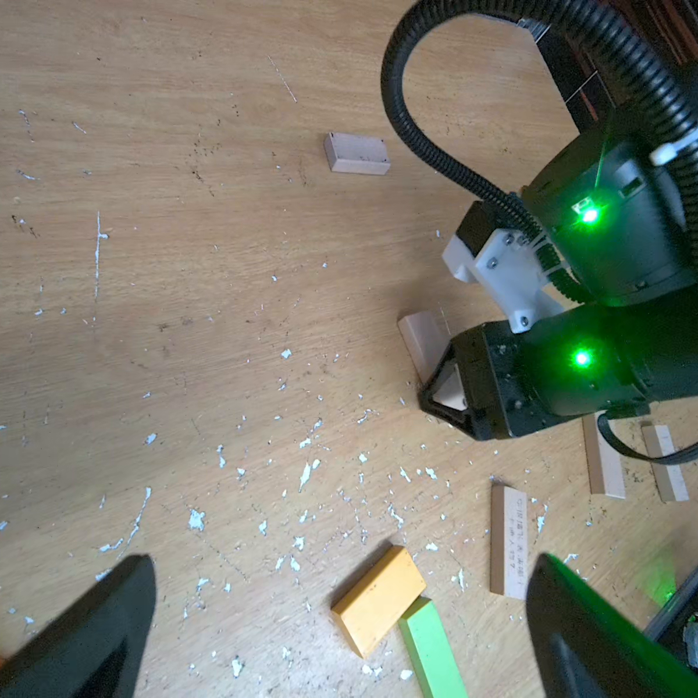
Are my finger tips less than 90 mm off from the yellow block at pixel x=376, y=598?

Nope.

